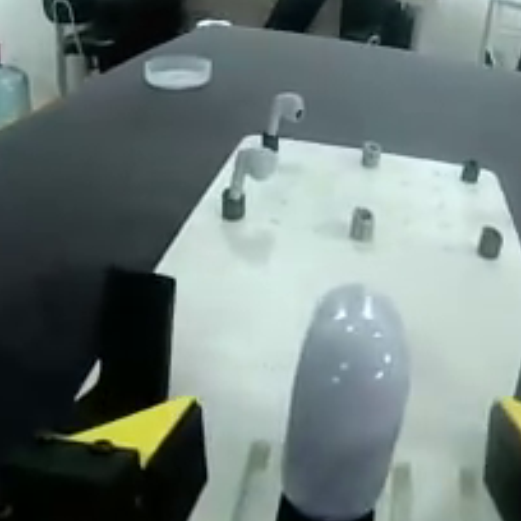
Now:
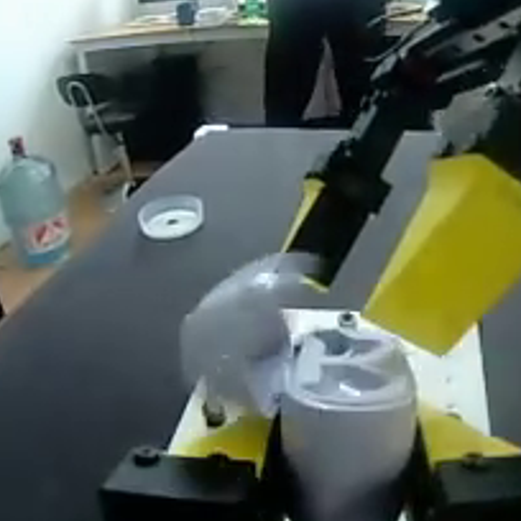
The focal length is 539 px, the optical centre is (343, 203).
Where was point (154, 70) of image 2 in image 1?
[137, 2]
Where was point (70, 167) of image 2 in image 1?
[41, 84]
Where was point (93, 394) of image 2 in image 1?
[88, 191]
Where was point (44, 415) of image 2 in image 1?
[29, 206]
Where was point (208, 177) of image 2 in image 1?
[212, 53]
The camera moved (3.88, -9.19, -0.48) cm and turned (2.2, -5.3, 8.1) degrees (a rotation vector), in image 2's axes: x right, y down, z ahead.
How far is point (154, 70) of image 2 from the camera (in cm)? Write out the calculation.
Same point in image 1: (137, 2)
Lens distortion: too large to triangulate
Depth by eye ~ 238.7 cm
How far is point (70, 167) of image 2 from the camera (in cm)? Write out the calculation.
Same point in image 1: (41, 84)
Lens distortion: too large to triangulate
Depth by eye ~ 227.1 cm
